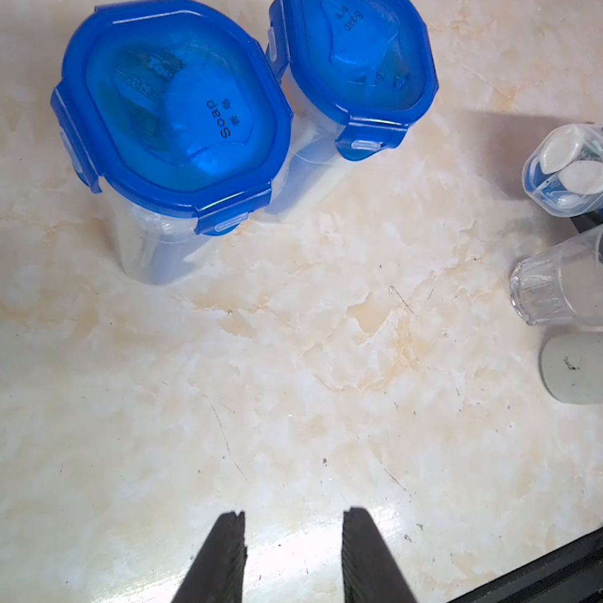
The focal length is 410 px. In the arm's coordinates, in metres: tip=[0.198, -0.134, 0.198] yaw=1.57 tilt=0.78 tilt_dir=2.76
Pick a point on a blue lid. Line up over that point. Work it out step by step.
Blue lid: at (169, 104)
Spot straight below the gripper: (189, 457)
Gap right in the image ~ -0.033 m
Gap up in the image ~ 0.130 m
Image right, in the arm's axes = (cos(yaw), sin(yaw)) = (cos(1.57), sin(1.57)) = (0.001, 1.000)
Image up, in the arm's axes = (-sin(yaw), cos(yaw)) = (-1.000, 0.001)
Move = gap right * image right + gap up * image up = -0.033 * (0.001, 1.000) + 0.130 * (-1.000, 0.001) = (-0.130, -0.033) m
Target = tip + move = (0.198, -0.134) + (-0.130, -0.033) = (0.068, -0.167) m
Distance to move = sqrt((-0.130)**2 + (-0.033)**2) = 0.134 m
Already lined up (within 0.02 m)? 0.134 >= 0.02, so no
